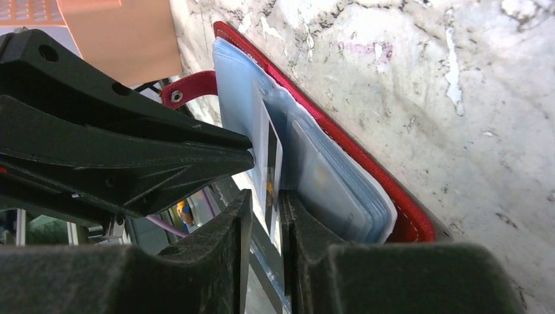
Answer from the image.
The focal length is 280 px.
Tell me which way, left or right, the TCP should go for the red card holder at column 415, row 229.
right

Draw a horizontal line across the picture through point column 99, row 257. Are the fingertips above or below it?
above

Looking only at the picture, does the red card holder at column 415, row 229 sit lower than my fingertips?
yes

